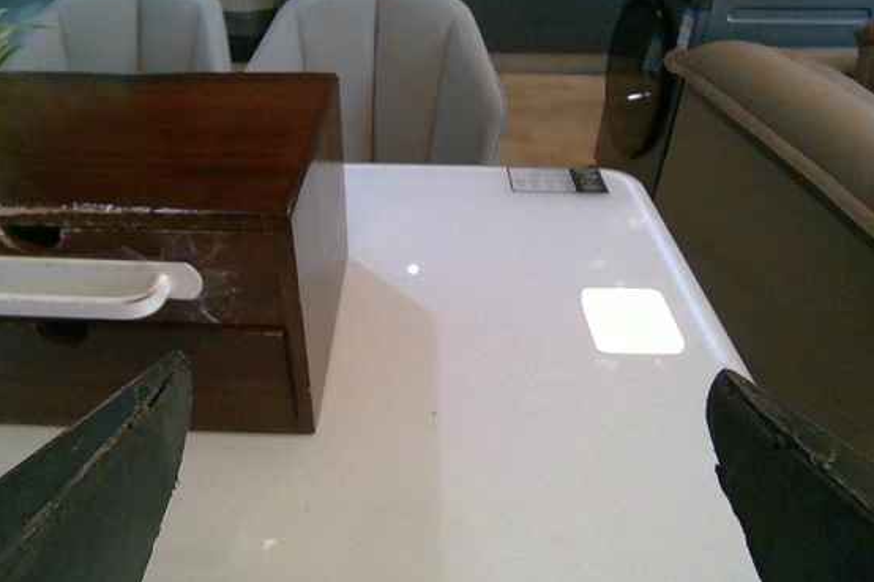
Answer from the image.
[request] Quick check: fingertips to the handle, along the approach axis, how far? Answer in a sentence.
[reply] The forward offset of the handle from the gripper's fingertips along the approach axis is 10.6 inches.
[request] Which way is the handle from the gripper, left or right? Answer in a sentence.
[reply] To reach the handle, the hand has to go left.
